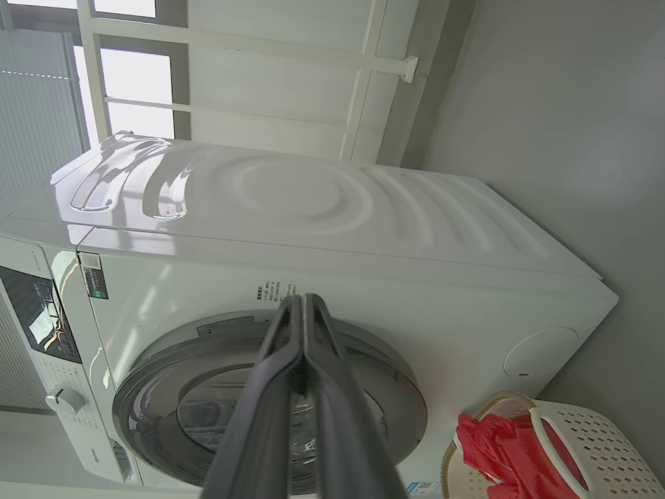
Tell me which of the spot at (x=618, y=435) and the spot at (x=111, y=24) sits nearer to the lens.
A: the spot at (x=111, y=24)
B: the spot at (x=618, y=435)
B
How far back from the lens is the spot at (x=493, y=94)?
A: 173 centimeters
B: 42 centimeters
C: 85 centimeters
C
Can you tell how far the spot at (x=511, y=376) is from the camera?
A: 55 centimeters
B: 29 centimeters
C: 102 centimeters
A
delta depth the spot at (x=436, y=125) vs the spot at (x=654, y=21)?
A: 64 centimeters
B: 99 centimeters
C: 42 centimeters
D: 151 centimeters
A
